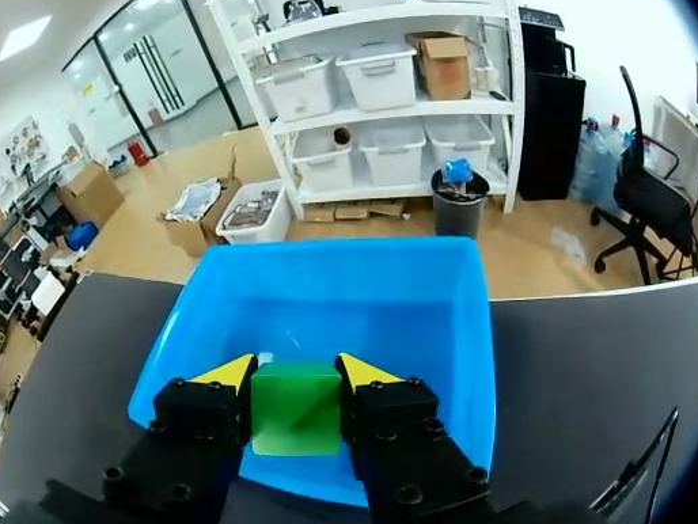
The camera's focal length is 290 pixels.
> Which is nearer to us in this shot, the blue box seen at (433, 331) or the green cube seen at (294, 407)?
The green cube.
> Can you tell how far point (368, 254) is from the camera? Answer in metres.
0.209m.
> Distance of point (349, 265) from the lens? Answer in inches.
8.7in.
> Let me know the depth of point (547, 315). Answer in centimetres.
20.5cm.
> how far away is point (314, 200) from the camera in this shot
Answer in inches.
57.7in.
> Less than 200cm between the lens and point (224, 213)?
Yep.
